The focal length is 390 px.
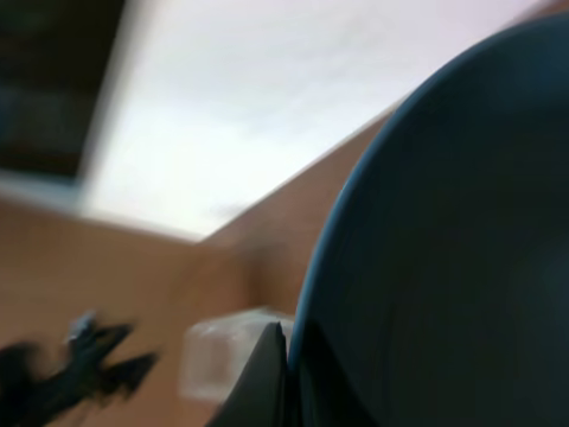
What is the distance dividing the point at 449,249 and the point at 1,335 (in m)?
1.128

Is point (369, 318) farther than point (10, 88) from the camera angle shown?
No

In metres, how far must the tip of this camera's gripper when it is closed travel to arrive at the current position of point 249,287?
0.835

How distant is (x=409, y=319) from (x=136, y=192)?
95.4 centimetres

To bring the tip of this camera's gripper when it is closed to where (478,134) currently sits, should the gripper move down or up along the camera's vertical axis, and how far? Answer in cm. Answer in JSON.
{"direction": "up", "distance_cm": 6.0}

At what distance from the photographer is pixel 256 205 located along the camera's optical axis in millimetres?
994

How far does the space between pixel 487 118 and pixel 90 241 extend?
113.2 centimetres

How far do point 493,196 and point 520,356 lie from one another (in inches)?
2.18

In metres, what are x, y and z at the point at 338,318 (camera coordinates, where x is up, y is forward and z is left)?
(-0.030, 0.111, -0.016)

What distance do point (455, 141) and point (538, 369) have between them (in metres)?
0.084

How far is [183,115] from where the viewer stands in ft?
2.137

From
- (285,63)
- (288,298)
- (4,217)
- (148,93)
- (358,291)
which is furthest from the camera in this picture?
(4,217)

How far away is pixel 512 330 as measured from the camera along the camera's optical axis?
0.131 meters

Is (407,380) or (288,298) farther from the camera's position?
(288,298)

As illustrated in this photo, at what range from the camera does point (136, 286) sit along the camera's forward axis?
107.7cm

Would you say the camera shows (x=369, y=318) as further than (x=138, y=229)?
No

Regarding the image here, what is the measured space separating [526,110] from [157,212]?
1.061 m

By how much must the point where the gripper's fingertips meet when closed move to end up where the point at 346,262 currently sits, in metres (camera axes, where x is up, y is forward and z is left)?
(0.020, 0.018, -0.019)

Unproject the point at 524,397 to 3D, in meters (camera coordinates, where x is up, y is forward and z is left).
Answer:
(-0.063, 0.130, -0.082)

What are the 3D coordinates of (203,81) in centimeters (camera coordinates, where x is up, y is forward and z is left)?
(19.6, 56.7, 12.0)

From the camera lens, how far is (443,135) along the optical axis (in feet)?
0.400

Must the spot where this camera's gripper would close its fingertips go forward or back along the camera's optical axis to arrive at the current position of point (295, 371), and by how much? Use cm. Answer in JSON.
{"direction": "back", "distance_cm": 1.9}

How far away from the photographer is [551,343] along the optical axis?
0.437 feet

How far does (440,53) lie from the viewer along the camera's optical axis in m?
0.482

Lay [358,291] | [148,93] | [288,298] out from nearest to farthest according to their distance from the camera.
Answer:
1. [358,291]
2. [148,93]
3. [288,298]

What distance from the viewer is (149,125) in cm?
68.7

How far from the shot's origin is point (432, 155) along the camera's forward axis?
0.123 meters
